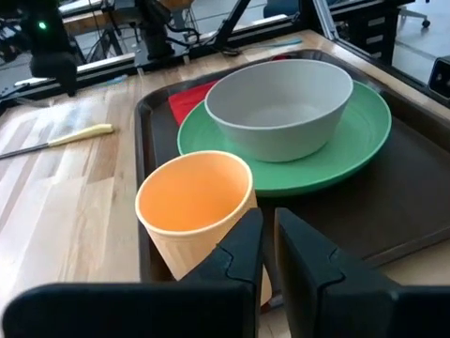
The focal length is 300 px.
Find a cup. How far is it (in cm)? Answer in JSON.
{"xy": [195, 198], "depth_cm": 26.6}
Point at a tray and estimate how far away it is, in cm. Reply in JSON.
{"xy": [441, 184], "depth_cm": 30.0}
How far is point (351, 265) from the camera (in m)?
0.066
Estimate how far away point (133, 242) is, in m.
0.317
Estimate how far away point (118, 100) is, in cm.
60.6
